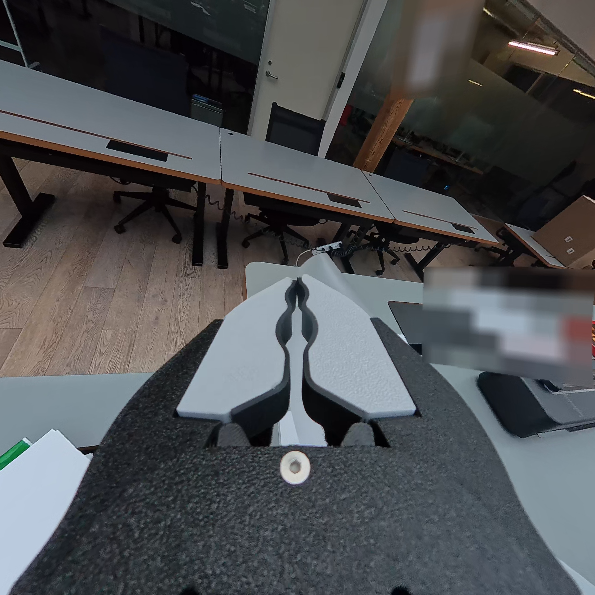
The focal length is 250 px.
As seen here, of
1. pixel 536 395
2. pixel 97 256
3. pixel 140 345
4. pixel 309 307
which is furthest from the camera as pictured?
pixel 97 256

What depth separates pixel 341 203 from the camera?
5.536ft

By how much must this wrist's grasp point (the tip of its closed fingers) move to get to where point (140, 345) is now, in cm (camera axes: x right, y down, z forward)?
(-89.1, 28.0, 127.5)

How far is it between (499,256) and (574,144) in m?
2.561

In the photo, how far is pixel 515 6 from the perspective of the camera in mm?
2904

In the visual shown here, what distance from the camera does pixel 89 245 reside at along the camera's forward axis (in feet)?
5.629

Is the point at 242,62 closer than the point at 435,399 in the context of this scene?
No

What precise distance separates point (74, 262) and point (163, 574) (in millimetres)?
2121

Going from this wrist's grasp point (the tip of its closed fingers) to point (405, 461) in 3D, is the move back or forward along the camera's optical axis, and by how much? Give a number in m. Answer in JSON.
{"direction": "back", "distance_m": 0.094}

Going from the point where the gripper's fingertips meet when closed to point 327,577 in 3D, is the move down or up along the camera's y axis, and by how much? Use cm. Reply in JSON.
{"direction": "down", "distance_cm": 5.1}

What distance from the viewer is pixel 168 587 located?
0.036 meters

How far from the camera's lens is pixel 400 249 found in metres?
3.156

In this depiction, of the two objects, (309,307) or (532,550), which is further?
(309,307)

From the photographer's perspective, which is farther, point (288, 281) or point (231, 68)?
point (231, 68)

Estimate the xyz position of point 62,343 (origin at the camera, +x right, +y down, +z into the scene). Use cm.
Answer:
(-121.7, 23.7, 129.3)

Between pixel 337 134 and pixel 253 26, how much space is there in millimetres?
1524

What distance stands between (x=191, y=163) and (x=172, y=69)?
81.5cm

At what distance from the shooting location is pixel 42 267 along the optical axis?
1.509m

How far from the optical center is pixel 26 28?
101.29 inches

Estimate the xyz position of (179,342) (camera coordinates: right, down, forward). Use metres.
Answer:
(-0.710, 0.269, 1.500)

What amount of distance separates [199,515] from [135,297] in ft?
6.052

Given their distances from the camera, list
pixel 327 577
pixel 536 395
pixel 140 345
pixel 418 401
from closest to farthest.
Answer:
pixel 327 577
pixel 418 401
pixel 536 395
pixel 140 345

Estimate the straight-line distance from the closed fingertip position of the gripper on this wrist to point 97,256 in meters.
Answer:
2.058

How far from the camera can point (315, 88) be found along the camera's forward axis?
10.455 feet

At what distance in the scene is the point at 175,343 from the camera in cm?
148.9

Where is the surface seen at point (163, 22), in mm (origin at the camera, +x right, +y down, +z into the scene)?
(-1371, -2811, 2549)

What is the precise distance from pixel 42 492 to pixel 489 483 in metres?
0.628
